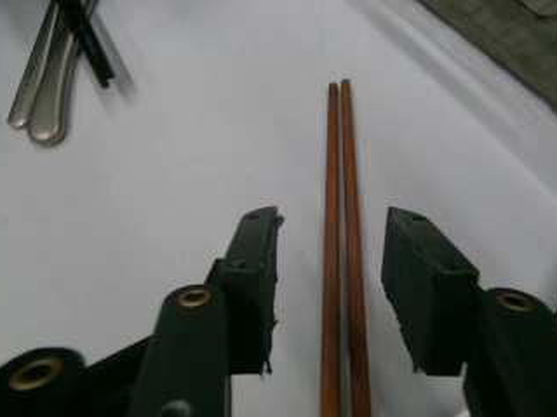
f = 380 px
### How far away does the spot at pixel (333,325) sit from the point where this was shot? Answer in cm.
14.0

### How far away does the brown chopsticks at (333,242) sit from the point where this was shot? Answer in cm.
15.3

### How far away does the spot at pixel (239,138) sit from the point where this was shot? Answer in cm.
18.2

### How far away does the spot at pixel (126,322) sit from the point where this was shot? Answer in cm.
15.2

